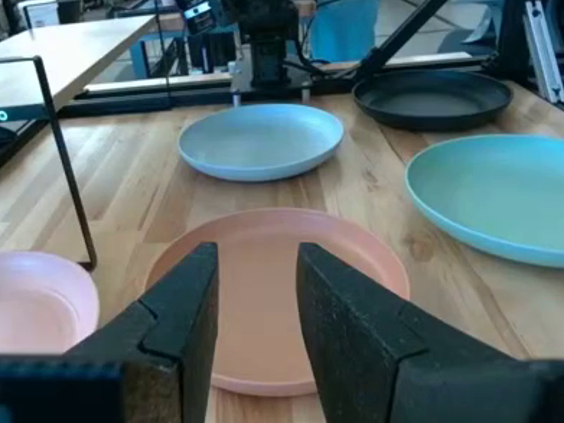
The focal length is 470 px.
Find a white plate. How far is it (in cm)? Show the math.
Location: (254, 143)
Endpoints: (179, 142), (339, 142)
Apparent size = 339 - 179 = 160 px
Real size ≈ 19.4 cm
Depth = focal length × real size / apparent size = 470 × 19.4 / 160 = 57.0 cm
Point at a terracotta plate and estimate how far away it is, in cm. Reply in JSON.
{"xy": [261, 367], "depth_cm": 29.4}
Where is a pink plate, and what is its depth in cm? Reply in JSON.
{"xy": [5, 302], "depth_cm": 37.7}
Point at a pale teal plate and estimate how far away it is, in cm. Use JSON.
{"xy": [550, 201], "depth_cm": 41.1}
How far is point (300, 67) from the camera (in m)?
0.747
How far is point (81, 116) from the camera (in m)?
0.791
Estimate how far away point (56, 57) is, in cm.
48.9
